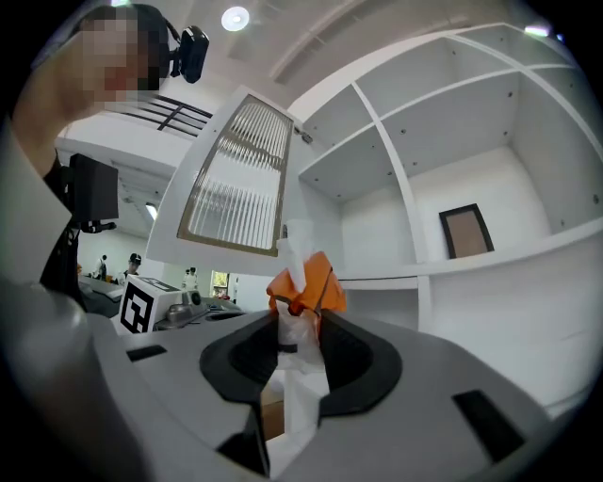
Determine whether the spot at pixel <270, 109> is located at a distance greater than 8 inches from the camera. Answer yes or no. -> Yes.
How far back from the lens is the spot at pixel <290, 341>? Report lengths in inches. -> ~4 inches.
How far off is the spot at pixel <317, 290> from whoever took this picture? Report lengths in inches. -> ~4 inches.
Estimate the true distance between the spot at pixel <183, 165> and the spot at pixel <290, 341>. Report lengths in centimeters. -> ~36 centimeters.
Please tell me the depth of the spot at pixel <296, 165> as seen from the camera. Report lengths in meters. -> ~0.44 meters.
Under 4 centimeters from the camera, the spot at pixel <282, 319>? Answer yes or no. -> No.
